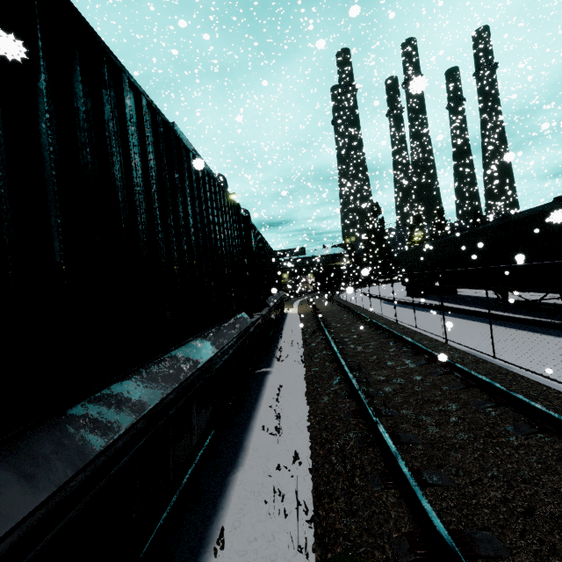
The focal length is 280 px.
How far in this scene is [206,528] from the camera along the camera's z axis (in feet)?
8.29

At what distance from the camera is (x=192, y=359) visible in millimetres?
2670

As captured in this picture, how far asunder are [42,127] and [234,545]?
10.8ft

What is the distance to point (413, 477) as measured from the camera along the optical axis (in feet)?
8.71

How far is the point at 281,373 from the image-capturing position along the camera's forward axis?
6.79m

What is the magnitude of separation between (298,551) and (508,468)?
7.66 feet

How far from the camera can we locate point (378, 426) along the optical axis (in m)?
3.60

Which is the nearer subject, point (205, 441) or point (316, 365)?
point (205, 441)

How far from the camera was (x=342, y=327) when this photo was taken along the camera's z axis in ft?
39.9

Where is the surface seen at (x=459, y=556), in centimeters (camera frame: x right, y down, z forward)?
(120, 185, 189)

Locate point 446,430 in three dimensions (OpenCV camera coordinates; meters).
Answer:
(2.20, 1.99, 3.73)

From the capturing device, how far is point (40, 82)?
4.85 feet

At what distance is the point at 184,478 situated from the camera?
9.89ft

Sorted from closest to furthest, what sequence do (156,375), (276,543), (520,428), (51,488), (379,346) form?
(51,488) < (156,375) < (276,543) < (520,428) < (379,346)

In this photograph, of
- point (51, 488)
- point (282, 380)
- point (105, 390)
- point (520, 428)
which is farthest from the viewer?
point (282, 380)

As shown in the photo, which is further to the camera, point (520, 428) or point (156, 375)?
point (520, 428)

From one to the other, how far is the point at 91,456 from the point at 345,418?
3778mm

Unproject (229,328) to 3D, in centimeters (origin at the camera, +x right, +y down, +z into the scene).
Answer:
(-76, 71, 418)

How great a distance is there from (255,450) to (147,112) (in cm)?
404

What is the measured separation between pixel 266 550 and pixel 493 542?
1792mm

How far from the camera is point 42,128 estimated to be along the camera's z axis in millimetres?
1456

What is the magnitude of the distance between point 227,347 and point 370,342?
6.53 meters

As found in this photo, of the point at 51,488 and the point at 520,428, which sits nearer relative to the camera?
the point at 51,488
